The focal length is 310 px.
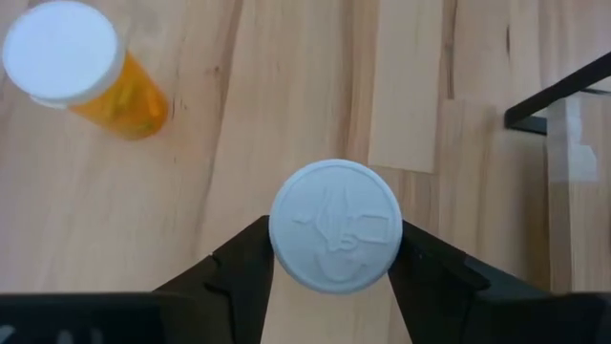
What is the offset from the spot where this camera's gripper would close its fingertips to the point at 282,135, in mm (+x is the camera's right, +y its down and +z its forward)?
(-24, -43, 85)

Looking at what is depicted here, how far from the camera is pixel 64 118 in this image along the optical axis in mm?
190

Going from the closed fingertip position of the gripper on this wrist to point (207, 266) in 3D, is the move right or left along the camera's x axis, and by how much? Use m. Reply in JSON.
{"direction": "left", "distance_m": 0.032}

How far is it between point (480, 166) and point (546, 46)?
0.104 meters

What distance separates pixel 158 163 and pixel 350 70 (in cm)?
13.6

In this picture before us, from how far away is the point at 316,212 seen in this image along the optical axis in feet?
0.282

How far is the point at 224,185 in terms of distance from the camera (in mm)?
186

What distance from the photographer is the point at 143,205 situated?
0.182 metres

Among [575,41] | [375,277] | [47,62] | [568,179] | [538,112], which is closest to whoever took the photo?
[375,277]

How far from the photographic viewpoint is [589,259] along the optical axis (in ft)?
0.462

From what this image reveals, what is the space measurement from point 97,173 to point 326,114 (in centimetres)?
14.4

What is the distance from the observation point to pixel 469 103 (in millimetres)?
203

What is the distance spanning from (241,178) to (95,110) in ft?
0.263

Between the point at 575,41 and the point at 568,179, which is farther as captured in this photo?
the point at 575,41

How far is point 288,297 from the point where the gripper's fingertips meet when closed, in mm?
86

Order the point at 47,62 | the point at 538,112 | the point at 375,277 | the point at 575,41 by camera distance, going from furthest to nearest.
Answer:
1. the point at 575,41
2. the point at 538,112
3. the point at 47,62
4. the point at 375,277

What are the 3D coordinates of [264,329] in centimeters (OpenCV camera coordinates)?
(-2.2, 8.6, 17.2)

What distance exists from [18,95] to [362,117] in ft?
0.707

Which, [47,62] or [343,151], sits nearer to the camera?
[47,62]

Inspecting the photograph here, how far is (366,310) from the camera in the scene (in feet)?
0.576

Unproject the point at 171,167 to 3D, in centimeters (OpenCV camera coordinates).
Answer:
(-8.0, -0.4, 18.7)

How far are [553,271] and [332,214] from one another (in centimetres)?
13.5

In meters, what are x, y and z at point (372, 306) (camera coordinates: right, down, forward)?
(0.039, 0.075, 0.176)

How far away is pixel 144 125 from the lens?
0.584ft

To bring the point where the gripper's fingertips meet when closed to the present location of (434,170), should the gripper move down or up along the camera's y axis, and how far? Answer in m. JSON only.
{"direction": "up", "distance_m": 0.021}

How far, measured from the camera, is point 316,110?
0.649ft

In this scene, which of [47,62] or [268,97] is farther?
[268,97]
